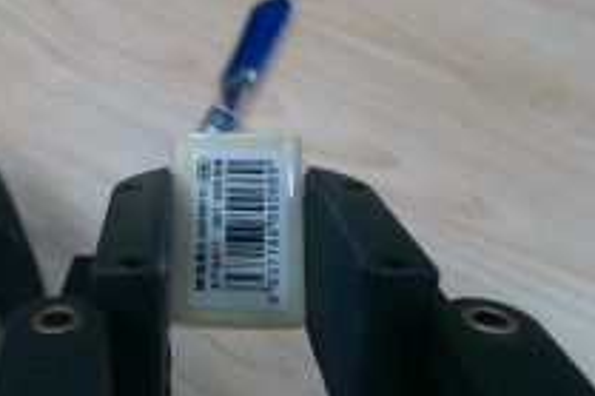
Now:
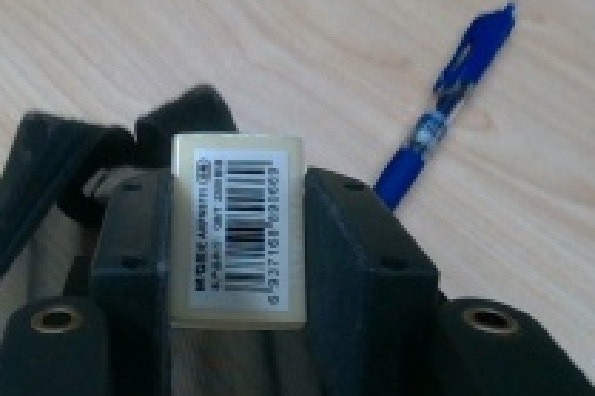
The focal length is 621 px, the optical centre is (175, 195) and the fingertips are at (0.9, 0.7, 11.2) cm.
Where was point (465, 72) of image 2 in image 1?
[244, 60]
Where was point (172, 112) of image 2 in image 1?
out of view
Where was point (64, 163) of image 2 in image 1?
out of view
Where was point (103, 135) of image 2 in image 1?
out of view
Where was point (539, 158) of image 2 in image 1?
[327, 130]
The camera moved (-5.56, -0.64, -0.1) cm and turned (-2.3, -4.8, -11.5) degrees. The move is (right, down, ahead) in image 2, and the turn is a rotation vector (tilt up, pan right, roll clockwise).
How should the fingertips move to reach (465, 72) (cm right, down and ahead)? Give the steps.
In image 1: (244, 60)
Lens distortion: small
With the camera's turn undone = (244, 60) rotated by (2.3, 4.8, 11.5) degrees = (327, 54)
Disparity in x = 327 - 465 = -138 px
Pixels from centre = 327 - 175 = 152 px
Depth = (focal length × move right - pixels from centre × move ahead) / disparity = (621 × (-5.56) - 152 × (-0.1)) / (-138) = (-3452.76 - (-15.2)) / (-138) = -3437.56 / (-138) = 24.9 cm
Right of the camera = (x - centre x) × depth / focal length = (465 - 175) × 24.9 / 621 = 11.6 cm
Down from the camera = (y - centre y) × depth / focal length = (72 - 195) × 24.9 / 621 = -4.9 cm
Offset = (right, down, depth) - fingertips = (11.6, -4.9, 24.9) - (0.9, 0.7, 11.2) = (10.7, -5.6, 13.7) cm
Between the fingers? no
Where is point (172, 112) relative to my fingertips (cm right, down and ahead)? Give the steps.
In image 1: out of view, so can't triangulate
Estimated depth ≈ 18.5 cm
Right of the camera = (x - centre x) × depth / focal length = (172 - 175) × 18.5 / 621 = -0.1 cm
Down from the camera = (y - centre y) × depth / focal length = (112 - 195) × 18.5 / 621 = -2.5 cm
Offset = (right, down, depth) - fingertips = (-0.1, -2.5, 18.5) - (0.9, 0.7, 11.2) = (-1.0, -3.2, 7.3) cm
Between the fingers? no
